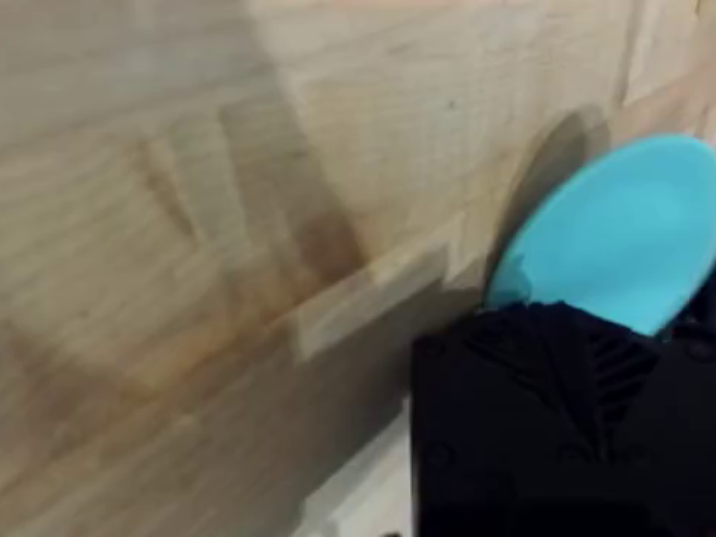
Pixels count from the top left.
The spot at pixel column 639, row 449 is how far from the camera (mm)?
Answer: 119 millimeters
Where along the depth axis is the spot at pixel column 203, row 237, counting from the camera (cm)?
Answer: 12.0 centimeters
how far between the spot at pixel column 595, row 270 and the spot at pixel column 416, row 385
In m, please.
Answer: 0.091 meters
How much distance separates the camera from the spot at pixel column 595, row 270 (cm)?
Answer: 19.4 centimeters
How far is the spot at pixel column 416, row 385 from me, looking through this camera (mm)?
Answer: 146 millimeters
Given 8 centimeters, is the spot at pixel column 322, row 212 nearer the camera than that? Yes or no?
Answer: no
